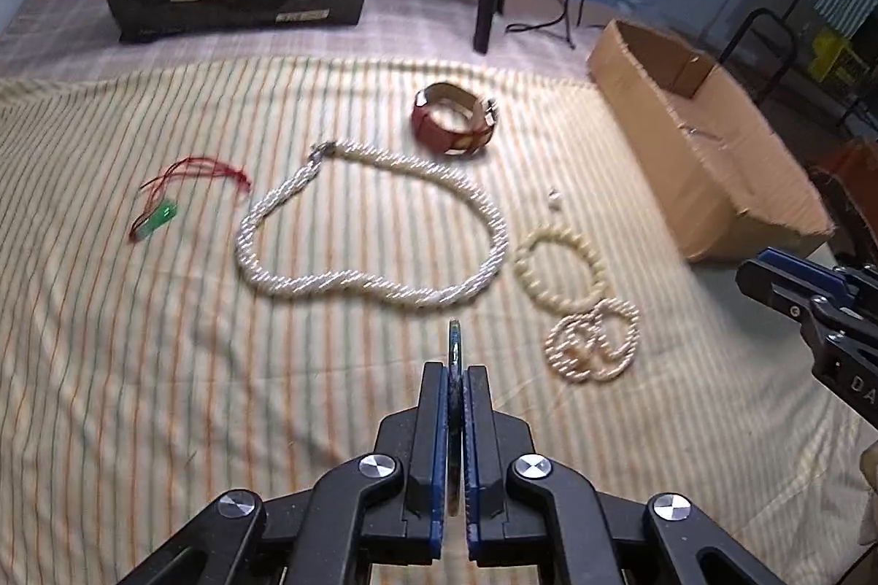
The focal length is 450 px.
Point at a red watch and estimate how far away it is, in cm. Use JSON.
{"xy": [479, 114], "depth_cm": 30.9}
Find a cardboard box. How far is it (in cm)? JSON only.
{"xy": [711, 212], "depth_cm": 27.0}
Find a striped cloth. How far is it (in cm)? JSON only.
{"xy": [139, 420], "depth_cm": 15.8}
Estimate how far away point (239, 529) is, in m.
0.054
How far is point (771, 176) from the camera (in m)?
0.369
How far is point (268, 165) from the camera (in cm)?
25.3
